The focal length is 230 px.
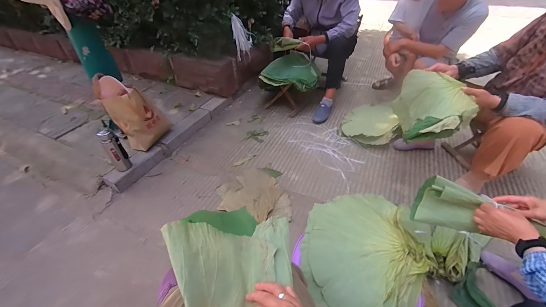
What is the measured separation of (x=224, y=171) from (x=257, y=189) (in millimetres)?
276

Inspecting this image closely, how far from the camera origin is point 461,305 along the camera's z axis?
33.51 inches

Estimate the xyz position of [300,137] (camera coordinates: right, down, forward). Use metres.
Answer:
(0.196, -0.112, 1.665)

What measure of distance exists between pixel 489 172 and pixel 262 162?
3.552ft

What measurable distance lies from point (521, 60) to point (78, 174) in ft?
7.461

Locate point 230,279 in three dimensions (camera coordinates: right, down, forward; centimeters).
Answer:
(-8.6, 25.5, 47.7)

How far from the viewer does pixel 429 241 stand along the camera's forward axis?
98.0 centimetres

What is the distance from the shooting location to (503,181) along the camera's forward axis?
52.08 inches

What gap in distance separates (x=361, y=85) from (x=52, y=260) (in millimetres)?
2425

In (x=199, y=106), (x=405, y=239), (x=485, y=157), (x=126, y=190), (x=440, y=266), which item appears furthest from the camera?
(x=199, y=106)

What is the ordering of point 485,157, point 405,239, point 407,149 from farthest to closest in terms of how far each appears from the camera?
point 407,149 → point 485,157 → point 405,239

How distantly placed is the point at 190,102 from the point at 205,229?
63.45 inches

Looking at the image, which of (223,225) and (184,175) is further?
(184,175)

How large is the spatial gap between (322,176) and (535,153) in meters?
1.487

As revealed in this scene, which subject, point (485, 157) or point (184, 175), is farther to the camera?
point (184, 175)

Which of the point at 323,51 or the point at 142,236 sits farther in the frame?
the point at 323,51

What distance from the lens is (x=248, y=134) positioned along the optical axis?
66.60 inches

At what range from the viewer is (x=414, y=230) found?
3.361 ft

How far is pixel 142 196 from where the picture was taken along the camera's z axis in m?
1.297

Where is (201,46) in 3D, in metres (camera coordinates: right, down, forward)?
(-0.551, -0.831, 1.813)

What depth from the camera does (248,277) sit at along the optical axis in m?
0.492

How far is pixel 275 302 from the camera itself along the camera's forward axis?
41.9cm

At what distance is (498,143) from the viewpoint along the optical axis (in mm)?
961
